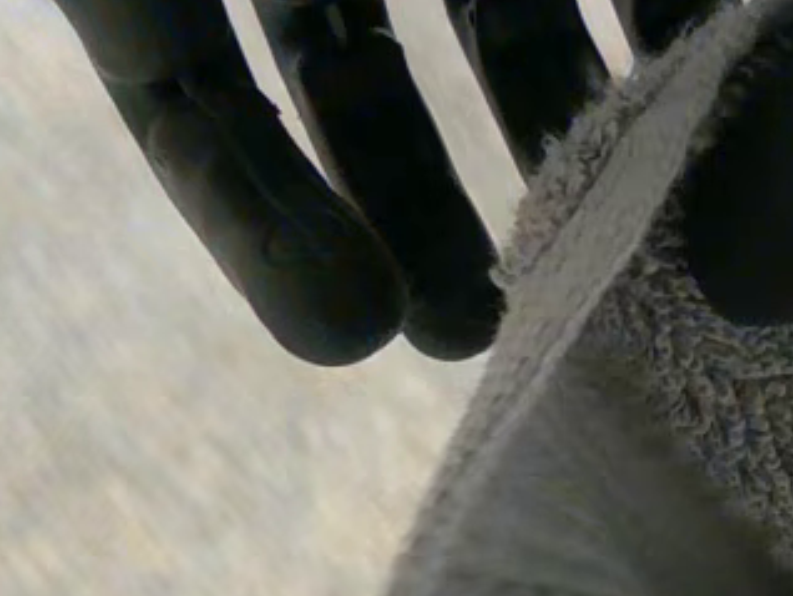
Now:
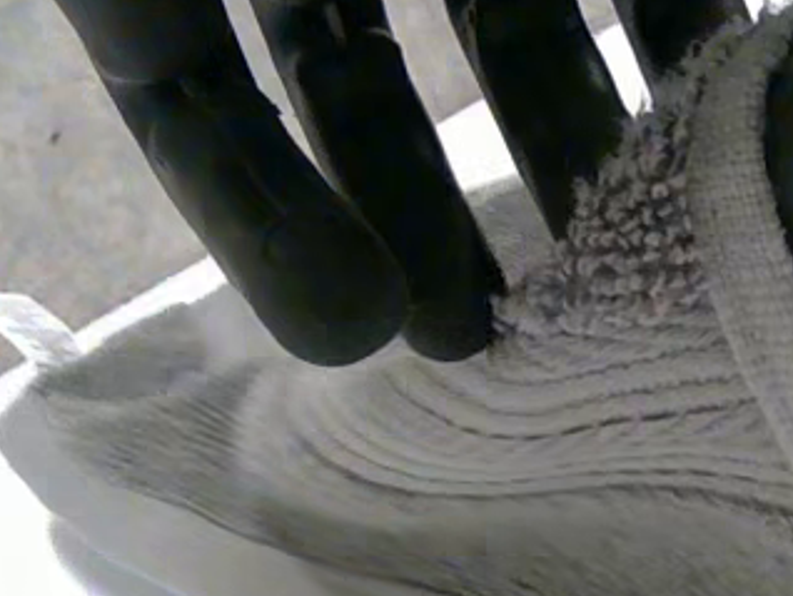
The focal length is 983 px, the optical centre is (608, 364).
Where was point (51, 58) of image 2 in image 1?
[328, 531]
